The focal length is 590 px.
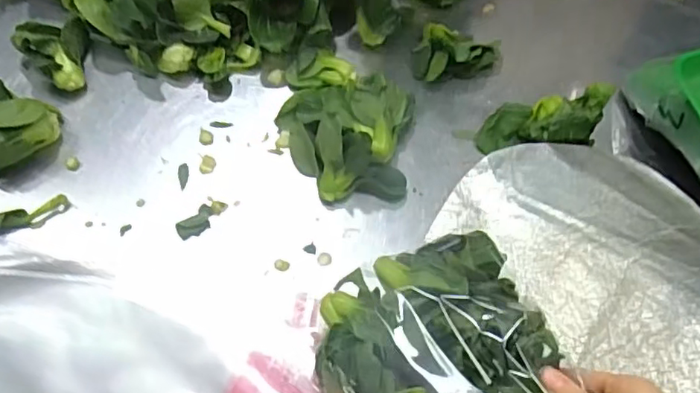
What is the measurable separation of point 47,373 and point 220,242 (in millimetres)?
174

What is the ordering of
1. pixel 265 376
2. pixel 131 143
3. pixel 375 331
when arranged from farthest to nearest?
1. pixel 131 143
2. pixel 265 376
3. pixel 375 331

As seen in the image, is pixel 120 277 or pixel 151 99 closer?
pixel 120 277

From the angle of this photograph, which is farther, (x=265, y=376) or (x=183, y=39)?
(x=183, y=39)

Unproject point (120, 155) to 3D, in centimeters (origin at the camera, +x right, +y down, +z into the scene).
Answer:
(-22.8, -4.0, 58.6)

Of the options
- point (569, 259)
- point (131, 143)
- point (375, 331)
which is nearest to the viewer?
point (375, 331)

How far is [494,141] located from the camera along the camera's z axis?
1.982 ft

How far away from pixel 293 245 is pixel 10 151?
275 mm

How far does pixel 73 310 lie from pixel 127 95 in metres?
0.238

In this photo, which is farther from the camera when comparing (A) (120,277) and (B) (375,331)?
(A) (120,277)

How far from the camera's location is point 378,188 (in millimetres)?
566

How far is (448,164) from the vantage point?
592 millimetres

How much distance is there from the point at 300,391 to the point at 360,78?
1.034 ft

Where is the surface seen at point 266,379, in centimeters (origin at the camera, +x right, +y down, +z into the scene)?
(-6.8, 14.8, 47.7)

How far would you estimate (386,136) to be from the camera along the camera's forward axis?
0.570 metres

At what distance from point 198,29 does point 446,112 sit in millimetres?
280

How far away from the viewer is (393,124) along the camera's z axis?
1.913 ft

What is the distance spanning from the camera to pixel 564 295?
1.706 ft

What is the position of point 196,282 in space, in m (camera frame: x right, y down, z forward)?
(-0.135, 0.076, 0.519)

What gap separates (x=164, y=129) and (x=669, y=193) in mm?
476

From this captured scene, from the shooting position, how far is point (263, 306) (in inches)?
20.08

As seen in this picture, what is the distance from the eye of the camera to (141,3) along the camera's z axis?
0.583m

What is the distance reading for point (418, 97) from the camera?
2.087 ft
